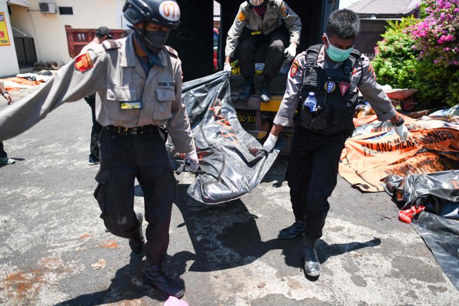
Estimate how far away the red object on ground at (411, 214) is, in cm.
354.5
